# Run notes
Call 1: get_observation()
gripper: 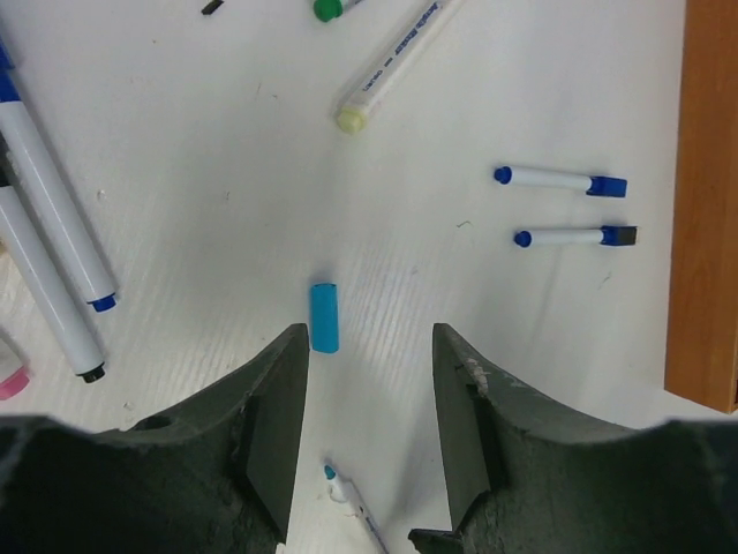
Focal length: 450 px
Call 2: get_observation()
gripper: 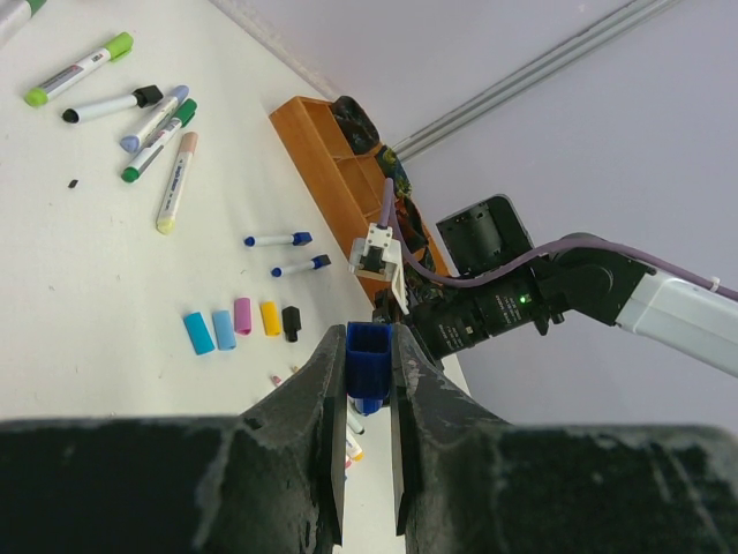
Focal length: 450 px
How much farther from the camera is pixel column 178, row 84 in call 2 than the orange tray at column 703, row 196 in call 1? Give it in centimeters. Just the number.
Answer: 12.0
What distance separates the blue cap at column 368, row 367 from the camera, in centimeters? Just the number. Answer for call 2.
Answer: 12.9
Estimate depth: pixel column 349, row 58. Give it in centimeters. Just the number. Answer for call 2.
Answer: 73.6
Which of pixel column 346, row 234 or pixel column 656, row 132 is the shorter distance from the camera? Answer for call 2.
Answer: pixel column 346, row 234
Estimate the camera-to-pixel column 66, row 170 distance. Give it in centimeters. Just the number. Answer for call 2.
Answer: 29.6
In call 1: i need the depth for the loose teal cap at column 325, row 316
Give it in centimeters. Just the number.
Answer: 20.0
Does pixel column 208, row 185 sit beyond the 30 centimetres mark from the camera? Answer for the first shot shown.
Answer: Nope.
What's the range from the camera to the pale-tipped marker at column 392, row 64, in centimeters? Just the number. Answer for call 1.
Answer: 19.7
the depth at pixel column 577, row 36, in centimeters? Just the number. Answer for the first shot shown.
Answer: 25.7
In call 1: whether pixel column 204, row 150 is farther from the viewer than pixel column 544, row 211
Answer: Nope.
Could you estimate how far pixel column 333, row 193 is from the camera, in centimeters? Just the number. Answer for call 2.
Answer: 57.9
